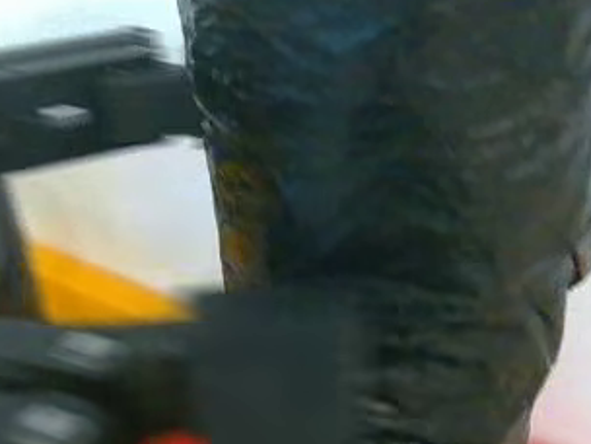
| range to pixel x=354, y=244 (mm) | 81 |
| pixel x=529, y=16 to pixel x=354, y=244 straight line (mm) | 28 |
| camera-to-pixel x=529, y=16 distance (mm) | 69 |
